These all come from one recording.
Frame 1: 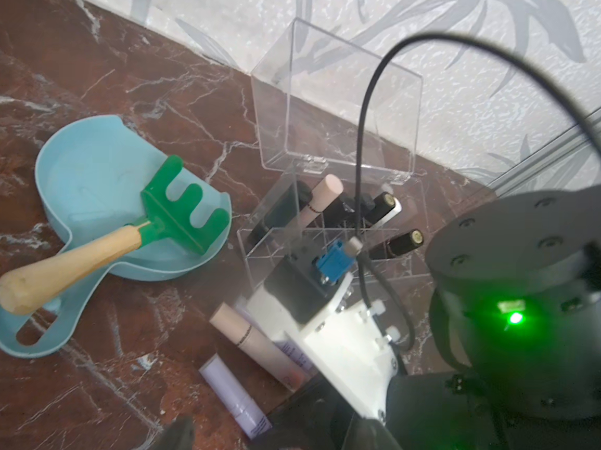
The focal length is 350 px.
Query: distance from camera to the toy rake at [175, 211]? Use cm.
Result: 28.4
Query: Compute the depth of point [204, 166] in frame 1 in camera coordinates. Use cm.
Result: 35.2
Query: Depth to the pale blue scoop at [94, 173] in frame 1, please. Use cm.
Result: 27.3
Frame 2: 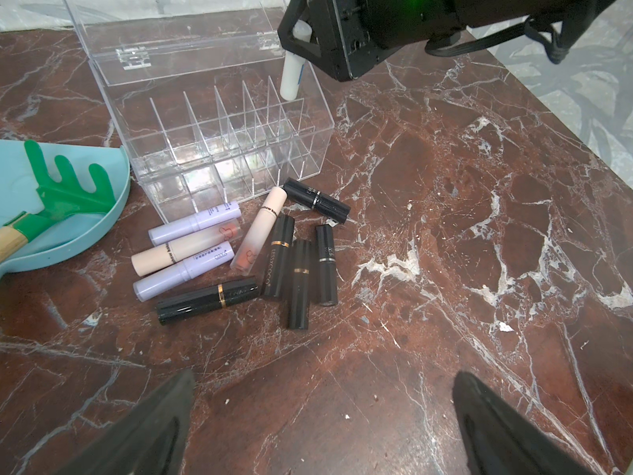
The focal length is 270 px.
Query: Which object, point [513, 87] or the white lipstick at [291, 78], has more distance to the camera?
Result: point [513, 87]
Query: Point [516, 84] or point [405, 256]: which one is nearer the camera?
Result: point [405, 256]
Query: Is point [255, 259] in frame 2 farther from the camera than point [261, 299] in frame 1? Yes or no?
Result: Yes.
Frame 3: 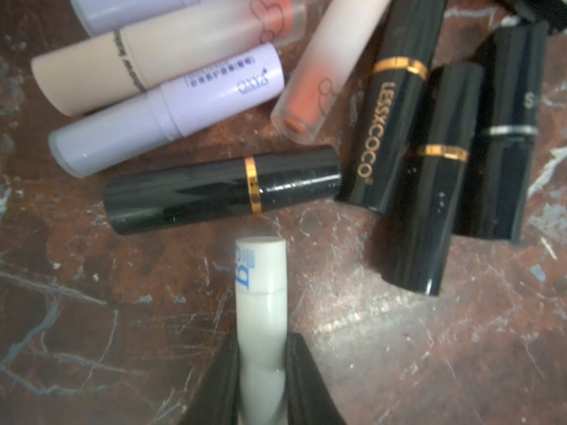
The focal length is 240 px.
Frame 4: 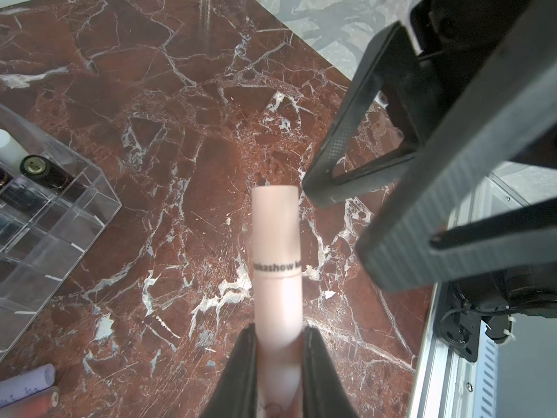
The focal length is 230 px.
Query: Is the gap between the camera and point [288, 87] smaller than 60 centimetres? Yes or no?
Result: Yes.
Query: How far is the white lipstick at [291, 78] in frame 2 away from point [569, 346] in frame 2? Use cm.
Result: 40.2
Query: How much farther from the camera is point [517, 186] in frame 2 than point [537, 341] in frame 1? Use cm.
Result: 26.6
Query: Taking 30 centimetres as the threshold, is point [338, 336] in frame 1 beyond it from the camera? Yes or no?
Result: No.
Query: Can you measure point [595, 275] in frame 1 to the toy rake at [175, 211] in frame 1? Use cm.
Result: 25.9
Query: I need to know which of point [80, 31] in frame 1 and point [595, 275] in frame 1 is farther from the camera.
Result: point [80, 31] in frame 1
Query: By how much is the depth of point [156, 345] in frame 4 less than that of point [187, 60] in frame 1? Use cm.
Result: 18.9
